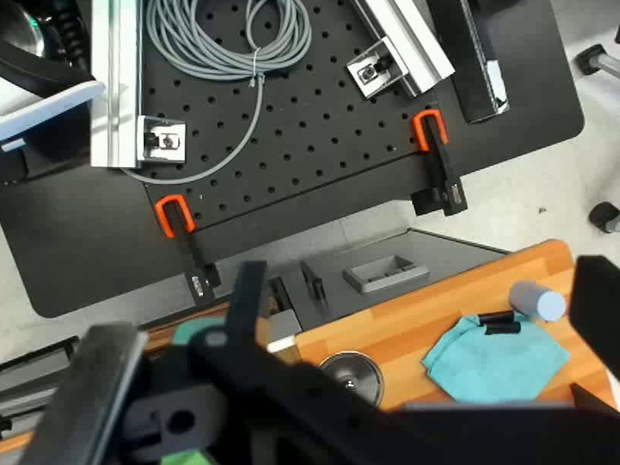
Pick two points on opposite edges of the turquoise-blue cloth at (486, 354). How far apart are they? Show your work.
Physical size ≈ 15.2 cm
Edge pixels: (455, 326), (534, 396)
Size in the image = √((534 − 455)² + (396 − 326)²) = 106 px
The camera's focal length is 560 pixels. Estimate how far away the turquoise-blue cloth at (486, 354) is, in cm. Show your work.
Depth = focal length × physical size / size in the image = 560 × 15.2 / 106 = 80.3 cm
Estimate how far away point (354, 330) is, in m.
0.75
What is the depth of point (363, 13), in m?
0.56
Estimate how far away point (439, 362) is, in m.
0.76
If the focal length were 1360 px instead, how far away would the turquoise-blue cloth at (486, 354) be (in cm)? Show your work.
Depth = focal length × physical size / size in the image = 1360 × 15.2 / 106 = 195.0 cm
